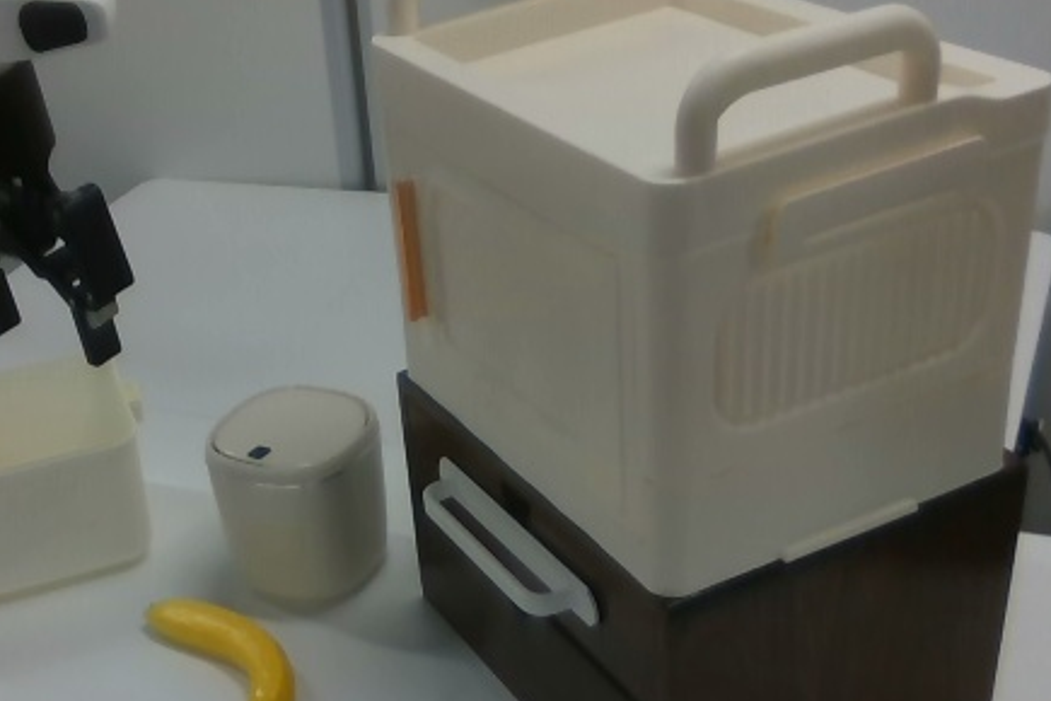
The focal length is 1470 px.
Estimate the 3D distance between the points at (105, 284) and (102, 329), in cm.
3.4
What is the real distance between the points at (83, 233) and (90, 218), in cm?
0.9
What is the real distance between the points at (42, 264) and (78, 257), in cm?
2.9
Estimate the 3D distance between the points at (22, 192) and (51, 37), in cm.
8.4
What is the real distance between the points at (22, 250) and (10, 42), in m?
0.113
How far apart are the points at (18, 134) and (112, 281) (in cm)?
8.9
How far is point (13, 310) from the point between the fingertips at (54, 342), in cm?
4.5
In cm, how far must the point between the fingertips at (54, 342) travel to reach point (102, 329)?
6.1
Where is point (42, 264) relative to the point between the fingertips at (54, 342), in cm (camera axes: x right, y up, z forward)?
0.6, 3.3, -7.0
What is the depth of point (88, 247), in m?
0.771
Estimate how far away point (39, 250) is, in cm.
80.3
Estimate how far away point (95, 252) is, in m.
0.775
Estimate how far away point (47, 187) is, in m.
0.784
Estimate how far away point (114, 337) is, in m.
0.822
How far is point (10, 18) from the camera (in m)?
0.721
